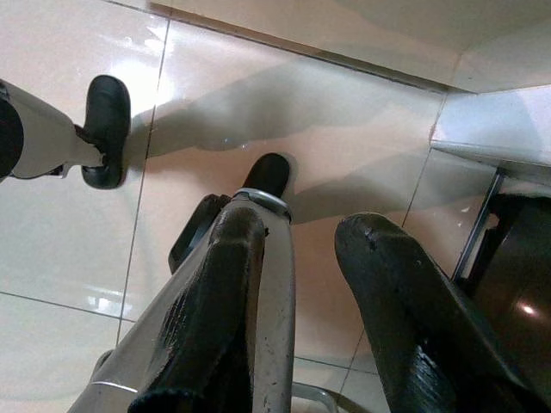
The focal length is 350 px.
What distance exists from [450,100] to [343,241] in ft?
1.91

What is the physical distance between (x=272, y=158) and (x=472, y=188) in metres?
0.36

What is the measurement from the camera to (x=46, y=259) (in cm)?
66.9

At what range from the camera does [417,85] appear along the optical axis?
58.0cm

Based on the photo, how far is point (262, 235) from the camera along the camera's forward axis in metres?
0.09

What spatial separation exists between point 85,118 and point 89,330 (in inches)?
16.96

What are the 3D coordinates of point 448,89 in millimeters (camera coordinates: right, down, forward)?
(290, -191, 584)

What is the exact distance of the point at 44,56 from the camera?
0.57m

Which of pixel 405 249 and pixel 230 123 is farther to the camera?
pixel 230 123

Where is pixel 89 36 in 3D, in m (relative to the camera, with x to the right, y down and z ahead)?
(-0.301, -0.268, 0.559)

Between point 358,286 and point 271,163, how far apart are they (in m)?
0.53

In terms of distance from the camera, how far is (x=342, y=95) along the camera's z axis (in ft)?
1.91

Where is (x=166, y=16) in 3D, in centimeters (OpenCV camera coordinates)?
(-17.2, -29.3, 54.7)

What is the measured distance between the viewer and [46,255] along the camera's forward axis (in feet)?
2.19

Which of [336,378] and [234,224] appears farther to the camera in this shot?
[336,378]

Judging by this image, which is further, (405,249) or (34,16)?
(34,16)

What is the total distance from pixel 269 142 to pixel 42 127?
33.9 centimetres

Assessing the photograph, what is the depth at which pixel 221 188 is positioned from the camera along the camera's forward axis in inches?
24.91

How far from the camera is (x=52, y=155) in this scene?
0.40 m

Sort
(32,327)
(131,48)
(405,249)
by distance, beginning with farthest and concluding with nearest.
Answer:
(32,327) > (131,48) > (405,249)

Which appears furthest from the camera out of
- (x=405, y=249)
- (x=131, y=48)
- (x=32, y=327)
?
(x=32, y=327)

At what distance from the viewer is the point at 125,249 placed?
66.0 cm

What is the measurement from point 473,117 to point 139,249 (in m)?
0.61
